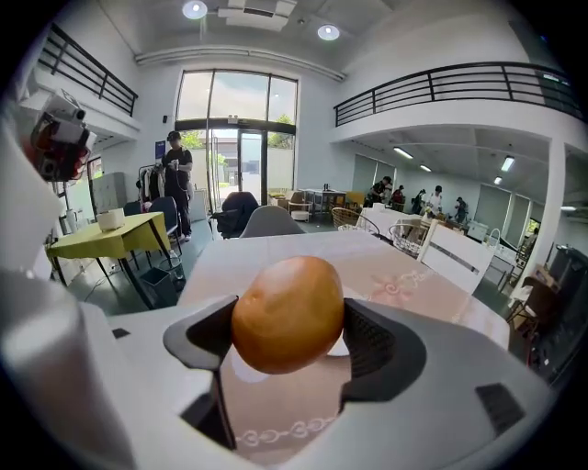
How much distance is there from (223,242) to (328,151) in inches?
188.54

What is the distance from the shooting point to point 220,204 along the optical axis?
3.85 m

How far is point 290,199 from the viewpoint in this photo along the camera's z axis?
3555 mm

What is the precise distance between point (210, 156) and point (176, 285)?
3608mm

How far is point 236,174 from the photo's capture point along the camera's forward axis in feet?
12.26

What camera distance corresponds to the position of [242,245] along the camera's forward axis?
1.499ft

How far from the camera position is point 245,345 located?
0.07 metres

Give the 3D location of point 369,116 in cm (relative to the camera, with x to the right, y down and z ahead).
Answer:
(192.2, -291.0, 259.9)

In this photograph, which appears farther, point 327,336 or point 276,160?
point 276,160

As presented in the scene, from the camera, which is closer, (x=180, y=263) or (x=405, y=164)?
(x=180, y=263)

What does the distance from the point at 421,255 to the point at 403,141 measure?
172.04 inches

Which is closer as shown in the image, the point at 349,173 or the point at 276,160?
the point at 276,160

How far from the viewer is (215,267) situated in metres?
0.33

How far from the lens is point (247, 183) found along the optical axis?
12.829 feet

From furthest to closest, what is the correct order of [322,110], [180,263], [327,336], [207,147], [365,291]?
[322,110], [207,147], [180,263], [365,291], [327,336]

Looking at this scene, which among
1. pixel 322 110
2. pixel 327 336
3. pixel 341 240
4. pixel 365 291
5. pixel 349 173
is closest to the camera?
pixel 327 336

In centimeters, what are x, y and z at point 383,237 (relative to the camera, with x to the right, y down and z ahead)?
(112.4, 6.3, 154.4)

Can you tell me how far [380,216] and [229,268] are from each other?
1.86m

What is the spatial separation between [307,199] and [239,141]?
2.57 meters

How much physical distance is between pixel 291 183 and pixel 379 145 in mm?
3478

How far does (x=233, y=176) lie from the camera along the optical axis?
3726mm

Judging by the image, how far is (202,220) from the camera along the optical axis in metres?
3.23

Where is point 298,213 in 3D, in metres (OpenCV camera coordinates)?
(0.129, -0.469, 3.426)
